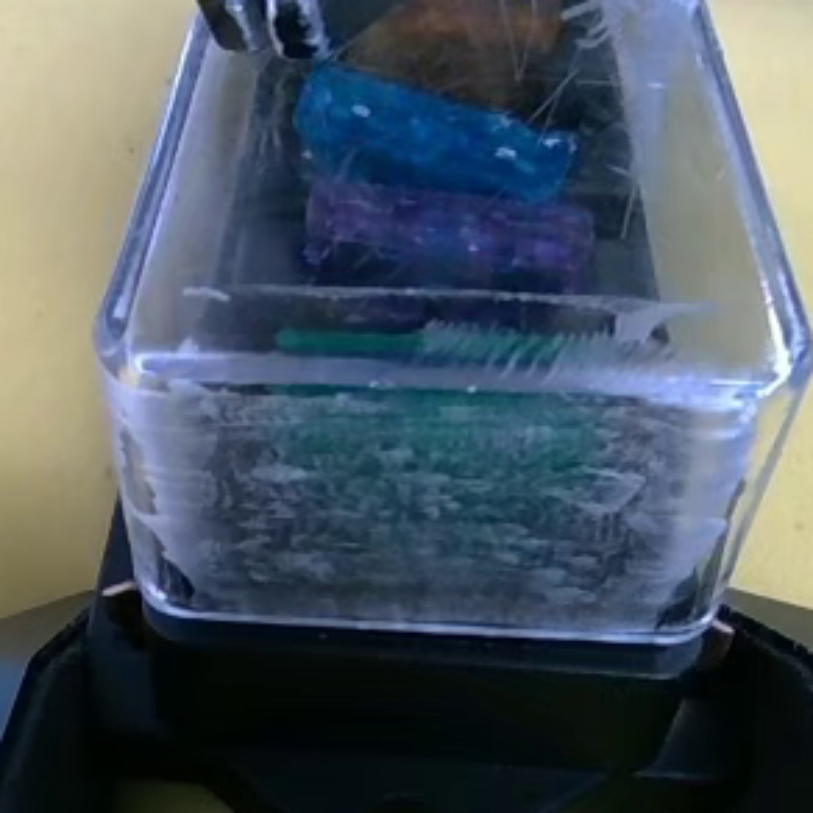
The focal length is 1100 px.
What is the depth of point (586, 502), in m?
0.066
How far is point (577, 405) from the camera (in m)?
0.062
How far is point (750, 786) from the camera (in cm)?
7.9
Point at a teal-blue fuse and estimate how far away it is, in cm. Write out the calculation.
Position in the image: (385, 135)
Endpoints: (299, 109), (560, 186)
Size in the image = sqrt((560 - 299)^2 + (186 - 109)^2) = 272 px
True size: about 1.9 cm
Depth = focal length * true size / size in the image = 1100 * 1.9 / 272 = 7.7 cm
